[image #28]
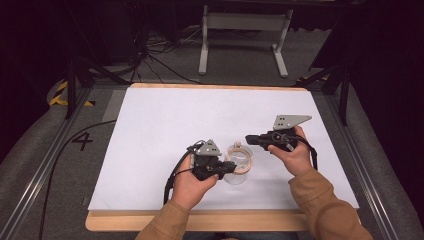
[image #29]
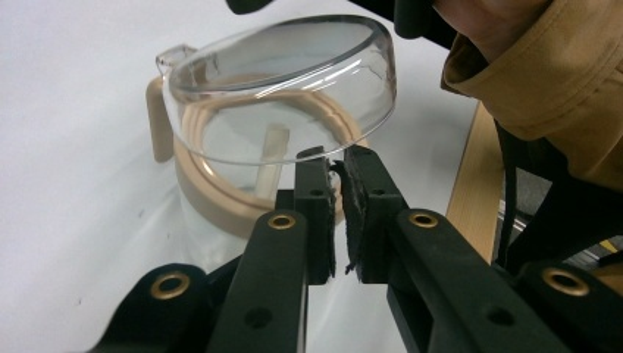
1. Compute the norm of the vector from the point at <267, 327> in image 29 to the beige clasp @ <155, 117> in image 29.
Around 14.1 cm.
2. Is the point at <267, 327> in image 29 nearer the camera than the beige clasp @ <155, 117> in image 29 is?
Yes.
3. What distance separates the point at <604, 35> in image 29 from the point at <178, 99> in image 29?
Around 23.0 cm.
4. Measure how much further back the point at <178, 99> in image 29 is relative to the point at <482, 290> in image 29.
Around 6.7 cm.
